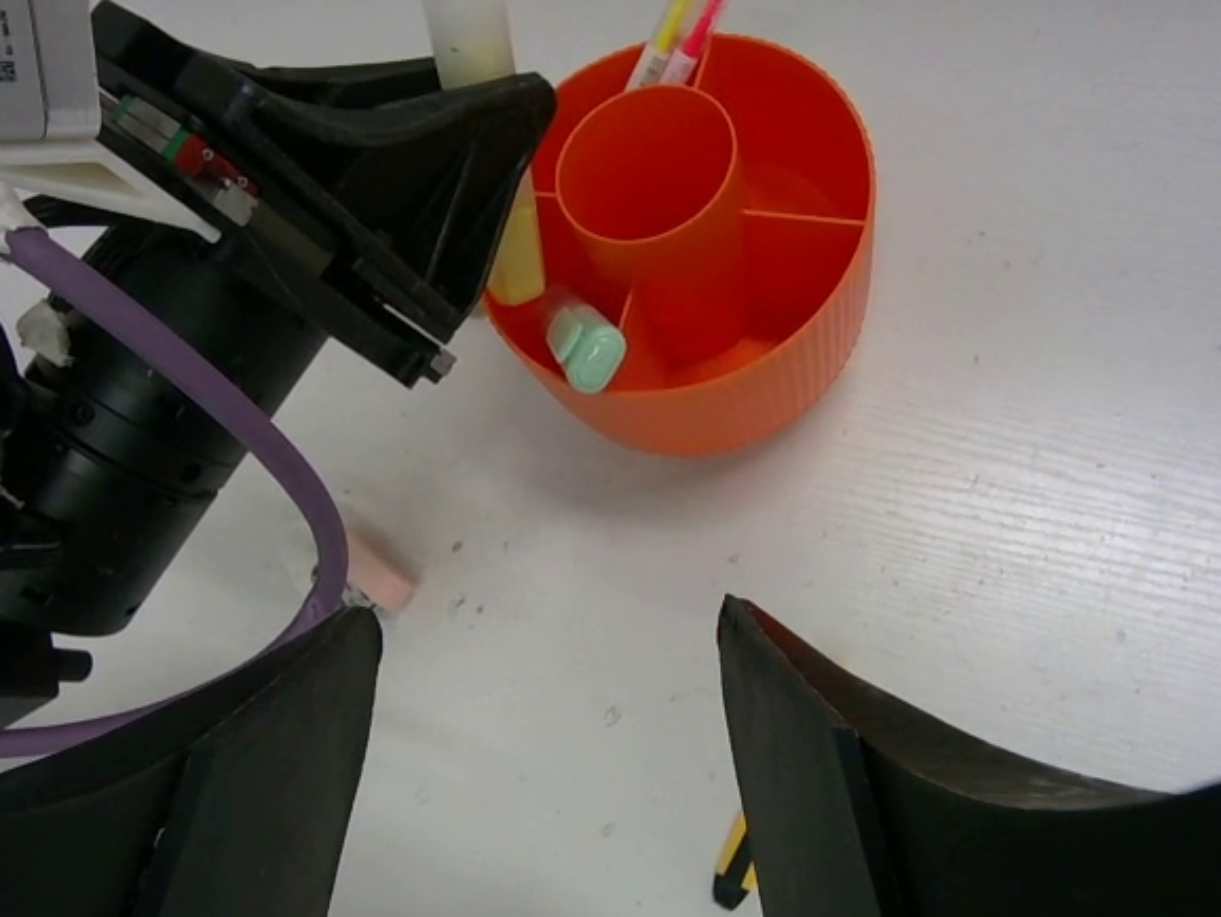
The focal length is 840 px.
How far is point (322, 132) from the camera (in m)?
0.19
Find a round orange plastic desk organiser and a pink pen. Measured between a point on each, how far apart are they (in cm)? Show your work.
Round orange plastic desk organiser: at (706, 210), depth ≈ 26.6 cm
Pink pen: at (687, 58), depth ≈ 29.6 cm
Difference across the image ≈ 6.6 cm
Depth difference = 29.6 − 26.6 = 3.0 cm
Total distance = √(difference across the image² + depth difference²) = √(6.6² + 3.0²) = 7.2 cm
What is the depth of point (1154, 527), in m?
0.31
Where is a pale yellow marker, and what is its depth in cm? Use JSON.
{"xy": [472, 30], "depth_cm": 23.2}
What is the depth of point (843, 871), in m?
0.08
